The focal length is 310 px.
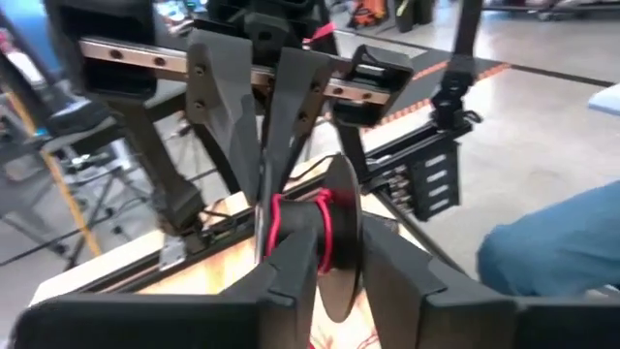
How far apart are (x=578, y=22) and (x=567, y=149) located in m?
1.92

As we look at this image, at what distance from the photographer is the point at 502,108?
206.1cm

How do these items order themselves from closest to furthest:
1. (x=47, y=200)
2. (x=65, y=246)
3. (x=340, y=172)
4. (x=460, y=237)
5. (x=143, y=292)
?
(x=340, y=172)
(x=143, y=292)
(x=460, y=237)
(x=65, y=246)
(x=47, y=200)

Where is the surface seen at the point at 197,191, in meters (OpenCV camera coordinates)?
(-0.223, 0.027, 0.604)

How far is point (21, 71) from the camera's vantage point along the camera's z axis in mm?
779

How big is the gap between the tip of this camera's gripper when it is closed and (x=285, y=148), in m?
0.05

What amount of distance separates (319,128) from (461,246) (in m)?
1.62

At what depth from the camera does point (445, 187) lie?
2.432 feet

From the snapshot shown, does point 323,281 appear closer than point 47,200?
Yes

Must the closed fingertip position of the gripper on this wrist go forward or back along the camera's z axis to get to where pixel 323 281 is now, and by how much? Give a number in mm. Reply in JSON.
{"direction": "forward", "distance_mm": 20}

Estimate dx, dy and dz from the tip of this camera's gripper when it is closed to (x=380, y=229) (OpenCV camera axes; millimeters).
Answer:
(10, -4, -17)

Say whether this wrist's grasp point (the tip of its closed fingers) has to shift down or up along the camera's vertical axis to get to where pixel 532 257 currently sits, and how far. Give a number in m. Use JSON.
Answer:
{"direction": "down", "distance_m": 0.118}

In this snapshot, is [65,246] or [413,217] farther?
[65,246]

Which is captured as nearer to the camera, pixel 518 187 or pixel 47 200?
pixel 518 187

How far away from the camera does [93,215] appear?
2.48 m

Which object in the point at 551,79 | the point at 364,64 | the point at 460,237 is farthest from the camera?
the point at 551,79

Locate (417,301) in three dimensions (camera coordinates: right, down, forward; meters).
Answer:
(0.021, 0.025, 0.063)

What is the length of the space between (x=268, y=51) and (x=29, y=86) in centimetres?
94.9

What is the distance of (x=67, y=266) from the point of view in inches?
86.22

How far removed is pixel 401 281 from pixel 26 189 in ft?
10.92

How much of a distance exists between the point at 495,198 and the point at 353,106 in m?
1.52

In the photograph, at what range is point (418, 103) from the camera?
97.23 inches

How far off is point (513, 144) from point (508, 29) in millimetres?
2001

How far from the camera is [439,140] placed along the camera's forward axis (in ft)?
2.24

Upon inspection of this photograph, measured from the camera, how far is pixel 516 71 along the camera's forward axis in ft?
7.83

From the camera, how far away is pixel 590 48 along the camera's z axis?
2286 mm

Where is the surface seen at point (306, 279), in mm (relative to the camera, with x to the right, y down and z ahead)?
(-1, 22, 68)
